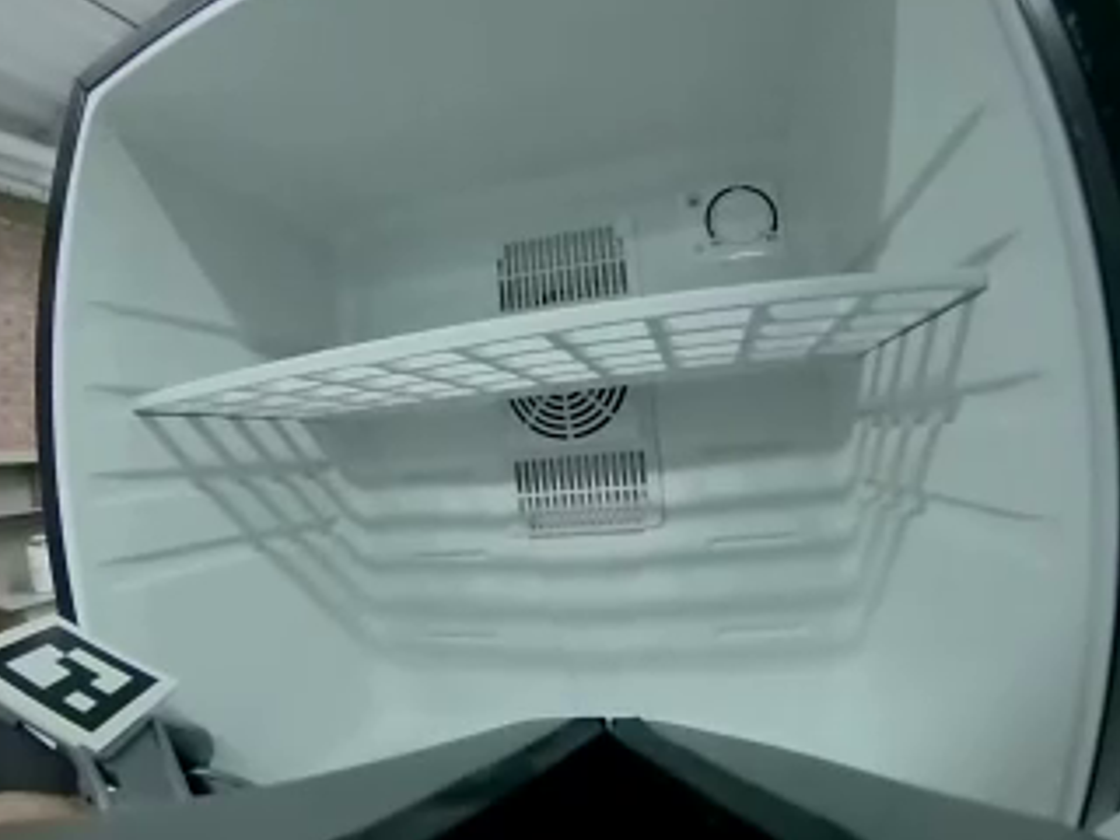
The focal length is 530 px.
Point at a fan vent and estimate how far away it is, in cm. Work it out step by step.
Position in the image: (568, 414)
Opposite edges: (521, 422), (622, 411)
Apparent size = sqrt((622 - 521)**2 + (422 - 411)**2) = 102 px
Real size ~ 6.5 cm
Distance from the camera = focal length * real size / apparent size = 530 * 6.5 / 102 = 33.8 cm
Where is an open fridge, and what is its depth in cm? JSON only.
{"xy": [320, 152], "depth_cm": 24.7}
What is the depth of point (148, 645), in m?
0.198
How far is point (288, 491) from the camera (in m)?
0.305
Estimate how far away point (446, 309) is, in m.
0.350
